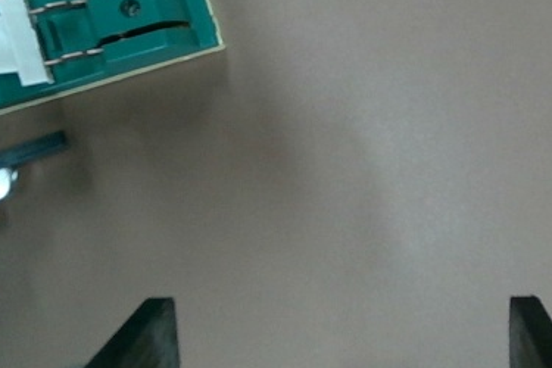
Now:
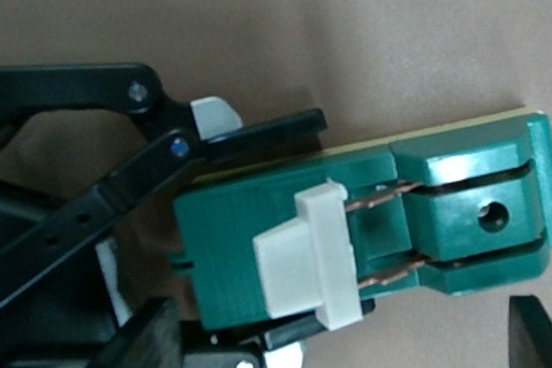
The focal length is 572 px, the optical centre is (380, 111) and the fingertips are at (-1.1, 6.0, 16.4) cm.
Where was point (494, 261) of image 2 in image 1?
[134, 37]
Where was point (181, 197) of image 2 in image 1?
out of view
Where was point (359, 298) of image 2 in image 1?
[45, 65]
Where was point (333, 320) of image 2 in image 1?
[24, 80]
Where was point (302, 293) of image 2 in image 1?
[2, 63]
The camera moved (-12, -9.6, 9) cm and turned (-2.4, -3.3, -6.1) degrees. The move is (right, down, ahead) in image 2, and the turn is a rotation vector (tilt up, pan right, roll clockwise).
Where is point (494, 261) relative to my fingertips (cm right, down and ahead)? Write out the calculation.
In image 1: (134, 37)
Lens distortion: small
Corrected for the turn = (134, 37) rotated by (2.4, 3.3, 6.1) degrees = (181, -9)
Disparity in x = 181 − 494 = -313 px
Pixels from centre = 181 − 380 = -199 px
Depth = (focal length × move right − pixels from centre × move ahead) / disparity = (572 × (-12) − (-199) × 9) / (-313) = (-6864 − (-1791)) / (-313) = -5073 / (-313) = 16.2 cm
Right of the camera = (x − centre x) × depth / focal length = (494 − 380) × 16.2 / 572 = 3.2 cm
Down from the camera = (y − centre y) × depth / focal length = (261 − 111) × 16.2 / 572 = 4.2 cm
From the fingertips = (right, down, depth) − fingertips = (3.2, 4.2, 16.2) − (-1.1, 6.0, 16.4) = (4.3, -1.8, -0.2) cm
Between the fingers? maybe
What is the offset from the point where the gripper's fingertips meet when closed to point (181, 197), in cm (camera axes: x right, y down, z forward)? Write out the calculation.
In image 1: out of view, so can't triangulate
Depth ≈ 17.1 cm
Right of the camera = (x − centre x) × depth / focal length = (181 − 380) × 17.1 / 572 = -5.9 cm
Down from the camera = (y − centre y) × depth / focal length = (197 − 111) × 17.1 / 572 = 2.6 cm
From the fingertips = (right, down, depth) − fingertips = (-5.9, 2.6, 17.1) − (-1.1, 6.0, 16.4) = (-4.8, -3.4, 0.7) cm
Between the fingers? no
